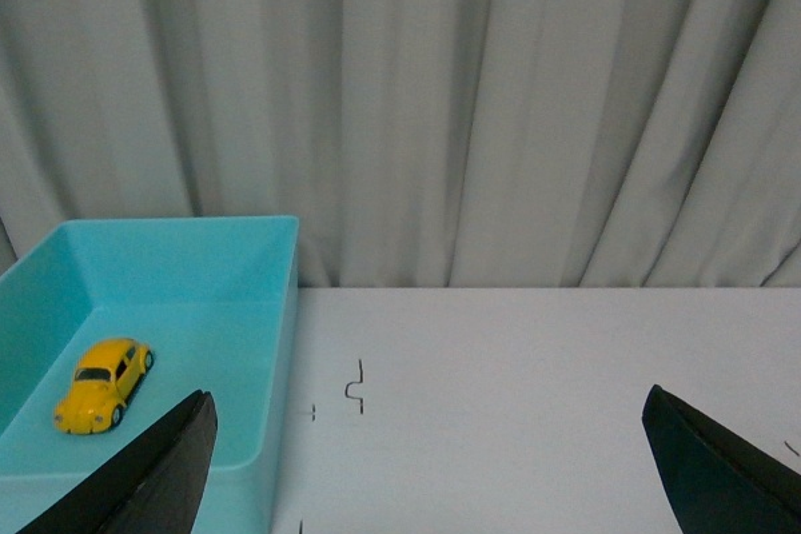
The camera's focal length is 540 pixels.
* **left or right from the gripper to the yellow beetle toy:** Left.
* **forward distance from the jaw tips along the approach axis to the yellow beetle toy:** 24.3 cm.
